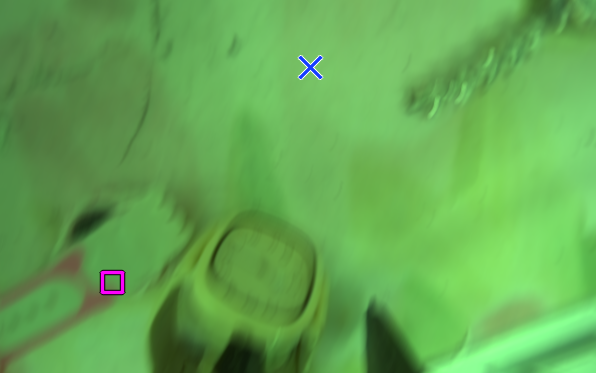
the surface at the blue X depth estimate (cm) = 8.3
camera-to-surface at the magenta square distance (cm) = 7.4
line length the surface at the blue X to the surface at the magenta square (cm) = 7.2
